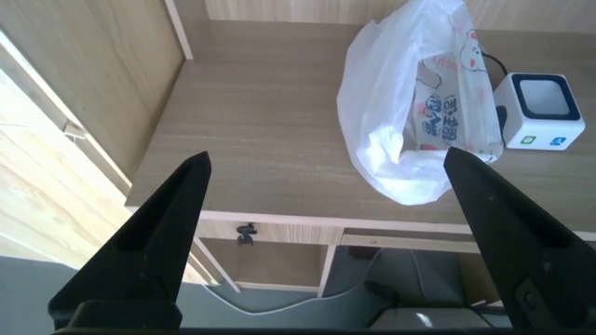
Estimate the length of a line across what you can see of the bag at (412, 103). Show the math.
True span ~ 23.4 cm
Edge pixels: (340, 124), (488, 81)
Span in the image = sqrt((488 - 340)**2 + (124 - 81)**2) = 154 px
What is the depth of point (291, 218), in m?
0.42
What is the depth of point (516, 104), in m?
0.47
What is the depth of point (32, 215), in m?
0.62
